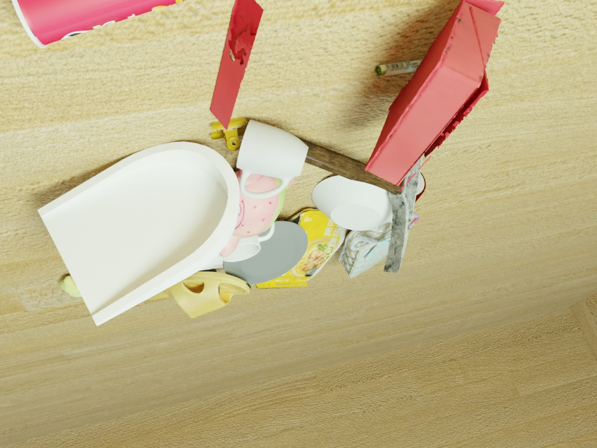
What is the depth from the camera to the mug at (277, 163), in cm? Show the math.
Edge pixels: (275, 126), (252, 198)
Actual size across the view: about 10.8 cm
Apparent size = sqrt((275 - 252)^2 + (198 - 126)^2) = 76 px
Focal length: about 570 px
Distance from the camera = focal length * actual size / apparent size = 570 * 10.8 / 76 = 81.0 cm
